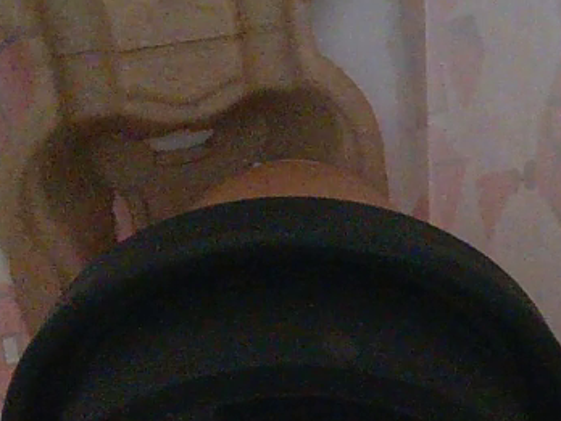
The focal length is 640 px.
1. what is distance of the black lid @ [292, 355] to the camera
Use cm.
About 6.5 cm
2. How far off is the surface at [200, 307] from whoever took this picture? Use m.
About 0.074 m
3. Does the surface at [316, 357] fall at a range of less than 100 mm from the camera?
Yep
